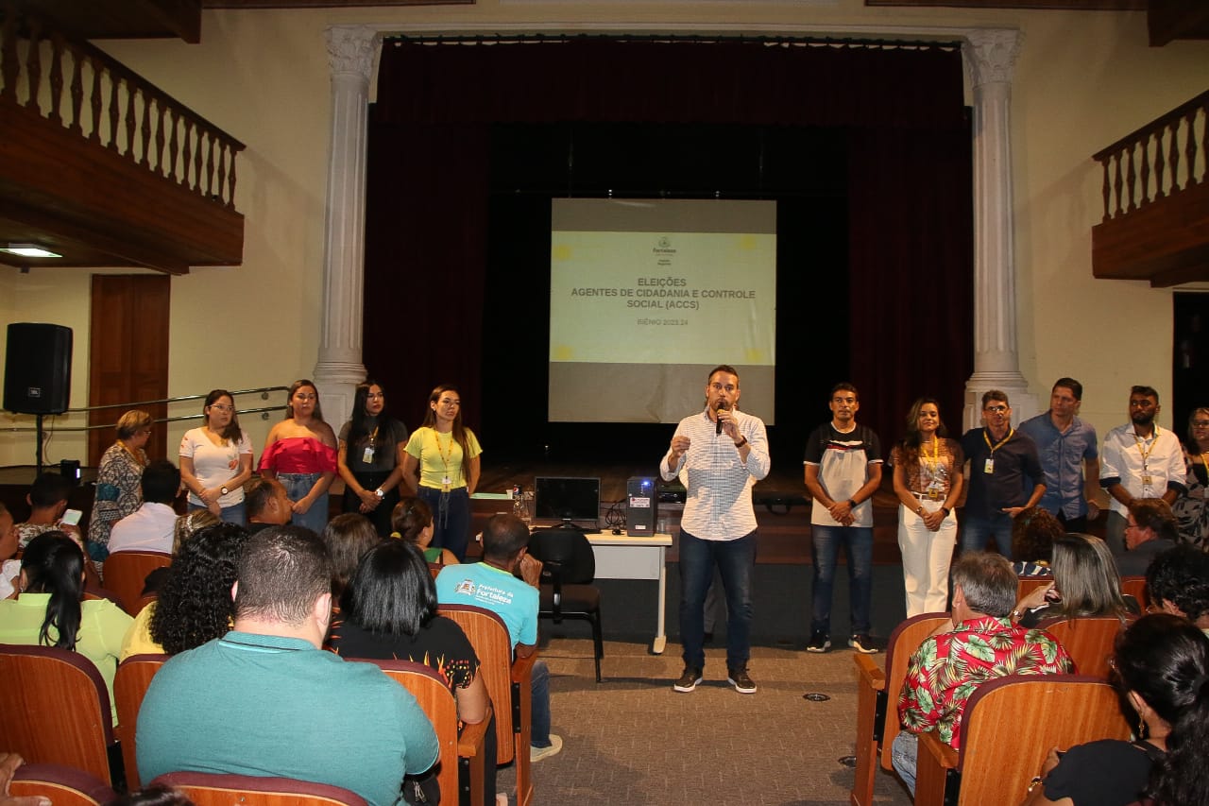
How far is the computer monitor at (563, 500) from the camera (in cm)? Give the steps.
Edges: (534, 503), (600, 503)
Actual size: about 35.7 cm
Size in the image = 600 - 534 = 66 px
Focal length: about 900 px
Depth = focal length * actual size / size in the image = 900 * 35.7 / 66 = 486.8 cm
